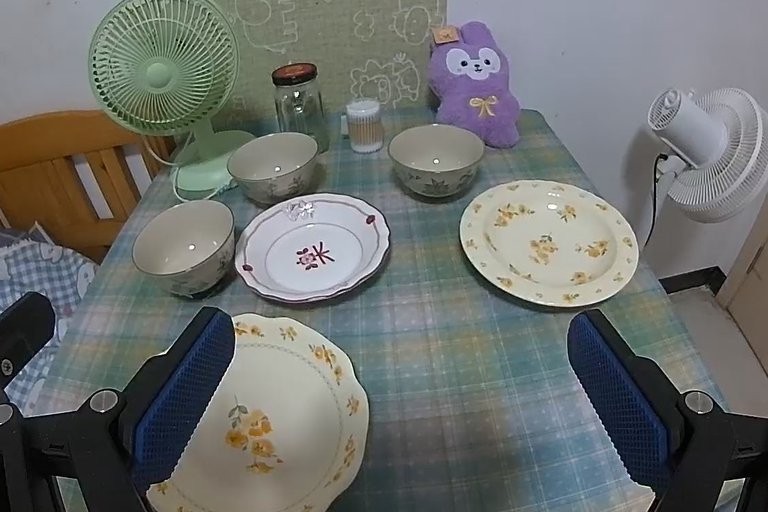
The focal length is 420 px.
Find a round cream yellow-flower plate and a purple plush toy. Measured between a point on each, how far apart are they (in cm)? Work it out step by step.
Round cream yellow-flower plate: at (547, 242), depth ~ 47.5 cm
Purple plush toy: at (468, 70), depth ~ 64.1 cm
Gap across the image ~ 26.3 cm
Depth gap = 64.1 - 47.5 = 16.6 cm
Distance = sqrt(gap across the image**2 + depth gap**2) = sqrt(26.3**2 + 16.6**2) = 31.1 cm
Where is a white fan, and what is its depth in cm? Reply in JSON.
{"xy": [721, 138], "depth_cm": 62.4}
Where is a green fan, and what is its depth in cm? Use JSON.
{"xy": [163, 52], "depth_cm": 44.5}
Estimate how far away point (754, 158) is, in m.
0.54
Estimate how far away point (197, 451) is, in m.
0.28
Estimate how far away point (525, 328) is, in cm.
38.4
